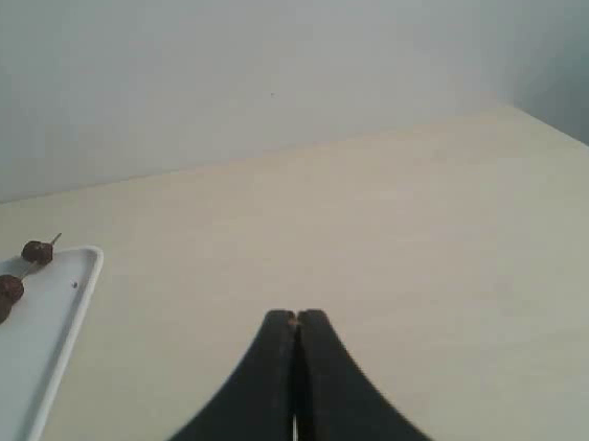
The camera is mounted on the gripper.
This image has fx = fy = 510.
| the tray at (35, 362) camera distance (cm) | 39.7 |
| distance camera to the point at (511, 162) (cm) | 58.4 |
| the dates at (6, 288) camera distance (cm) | 45.3 |
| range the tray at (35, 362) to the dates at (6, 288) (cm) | 9.0 |
